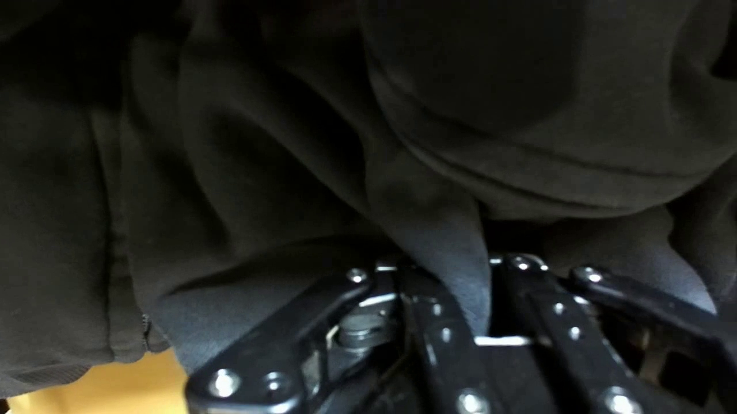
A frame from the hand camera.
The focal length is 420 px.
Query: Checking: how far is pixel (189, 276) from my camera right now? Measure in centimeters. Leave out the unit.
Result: 14.8
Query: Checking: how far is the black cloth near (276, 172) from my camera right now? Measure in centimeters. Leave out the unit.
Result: 14.0
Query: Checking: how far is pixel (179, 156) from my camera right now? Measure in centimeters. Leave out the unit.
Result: 14.7
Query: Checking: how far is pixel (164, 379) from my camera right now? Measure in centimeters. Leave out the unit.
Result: 35.1
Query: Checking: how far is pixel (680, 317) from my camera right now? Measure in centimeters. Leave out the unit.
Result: 10.1
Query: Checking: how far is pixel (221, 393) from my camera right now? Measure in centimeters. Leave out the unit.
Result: 7.9
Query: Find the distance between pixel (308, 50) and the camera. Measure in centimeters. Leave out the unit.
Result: 12.4
